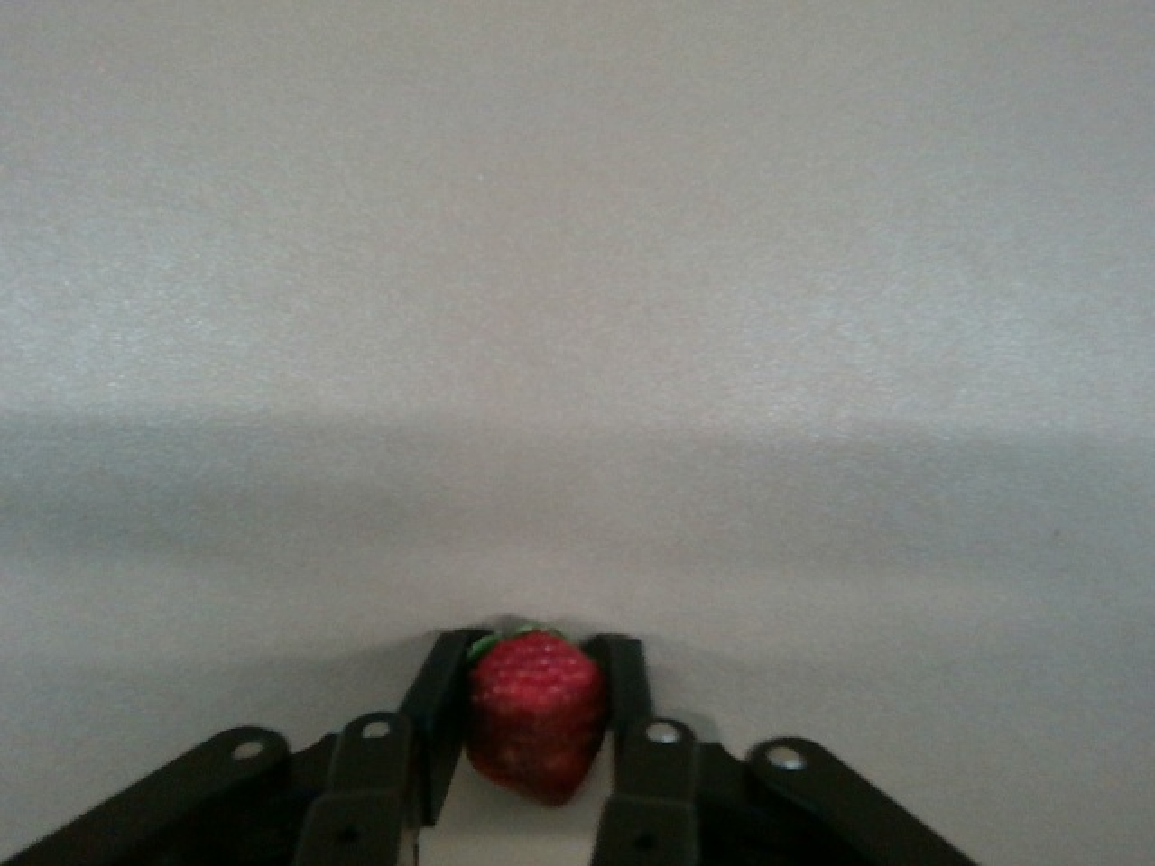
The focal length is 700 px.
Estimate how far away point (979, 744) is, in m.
0.16
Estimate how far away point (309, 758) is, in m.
0.12
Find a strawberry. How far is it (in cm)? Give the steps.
Position in the image: (536, 717)
Edge pixels: (535, 797), (540, 628)
Apparent span = sqrt((540 - 535)**2 + (797 - 628)**2) = 169 px
True span ~ 3.2 cm
Distance from the camera = focal length * true span / apparent span = 700 * 3.2 / 169 = 13.3 cm
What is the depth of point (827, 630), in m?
0.16
